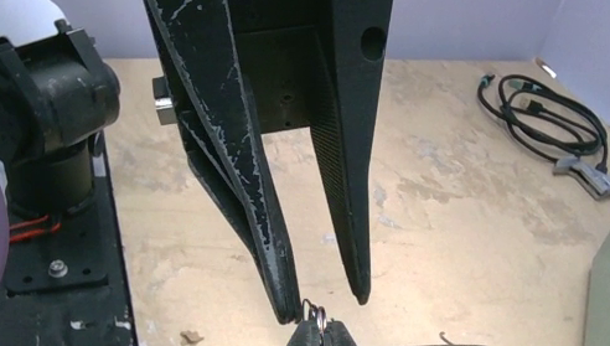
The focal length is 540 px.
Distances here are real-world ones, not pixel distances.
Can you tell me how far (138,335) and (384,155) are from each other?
346 mm

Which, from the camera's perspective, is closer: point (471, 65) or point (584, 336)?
point (584, 336)

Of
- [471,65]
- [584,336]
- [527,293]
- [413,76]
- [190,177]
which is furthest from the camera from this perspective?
[471,65]

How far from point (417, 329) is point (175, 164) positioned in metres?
0.285

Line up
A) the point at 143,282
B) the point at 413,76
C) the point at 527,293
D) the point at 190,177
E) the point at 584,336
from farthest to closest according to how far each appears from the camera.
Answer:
1. the point at 413,76
2. the point at 190,177
3. the point at 527,293
4. the point at 584,336
5. the point at 143,282

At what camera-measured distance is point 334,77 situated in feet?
0.503

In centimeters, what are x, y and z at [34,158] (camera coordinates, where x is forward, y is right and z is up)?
(38.7, -19.0, 1.0)

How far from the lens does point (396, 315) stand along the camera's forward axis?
17.43 inches

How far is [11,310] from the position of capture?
0.383 meters

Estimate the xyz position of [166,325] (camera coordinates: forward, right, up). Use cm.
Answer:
(40.0, -10.4, -11.5)

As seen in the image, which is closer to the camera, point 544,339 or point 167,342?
point 167,342

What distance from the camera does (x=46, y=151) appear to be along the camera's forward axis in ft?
1.245

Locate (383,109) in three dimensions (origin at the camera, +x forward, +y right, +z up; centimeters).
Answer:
(70.4, 10.3, 8.1)

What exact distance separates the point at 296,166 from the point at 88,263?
0.235m

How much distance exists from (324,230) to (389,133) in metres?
0.204

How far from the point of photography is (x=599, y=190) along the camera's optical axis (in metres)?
0.635

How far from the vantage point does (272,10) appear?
0.535ft

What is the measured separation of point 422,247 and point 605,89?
523mm

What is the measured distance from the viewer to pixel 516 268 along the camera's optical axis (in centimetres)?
51.5

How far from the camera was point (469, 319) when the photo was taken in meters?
0.453

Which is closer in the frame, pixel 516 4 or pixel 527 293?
pixel 527 293

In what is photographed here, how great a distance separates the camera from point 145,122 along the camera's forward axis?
0.594m

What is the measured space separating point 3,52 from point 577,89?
2.747 ft
